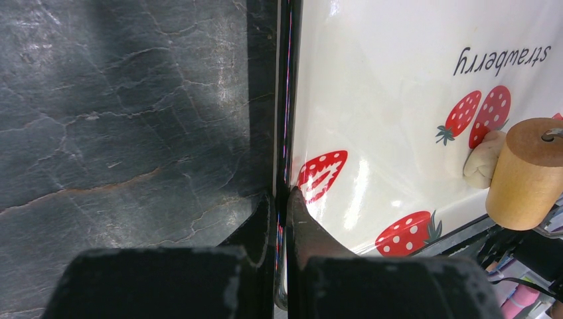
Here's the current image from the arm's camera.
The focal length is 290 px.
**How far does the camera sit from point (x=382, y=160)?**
182 mm.

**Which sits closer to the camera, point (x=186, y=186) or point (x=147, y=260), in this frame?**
Point (x=147, y=260).

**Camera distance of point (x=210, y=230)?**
145 mm.

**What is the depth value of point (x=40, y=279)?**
115 mm.

